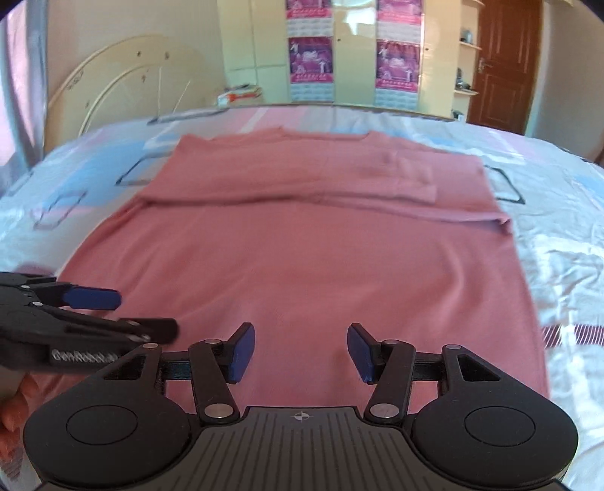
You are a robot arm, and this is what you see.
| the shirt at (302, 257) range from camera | 0.238 m |
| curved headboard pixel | (125, 83) |
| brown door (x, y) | (502, 64) |
